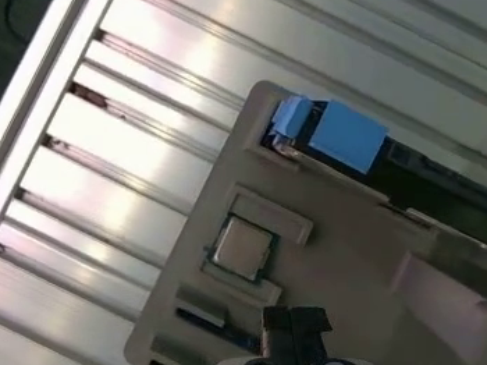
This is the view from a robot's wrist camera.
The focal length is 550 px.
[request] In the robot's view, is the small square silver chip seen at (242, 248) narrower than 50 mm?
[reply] Yes.
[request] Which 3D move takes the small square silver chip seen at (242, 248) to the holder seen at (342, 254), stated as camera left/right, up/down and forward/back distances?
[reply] Right 66 mm, down 6 mm and forward 10 mm.
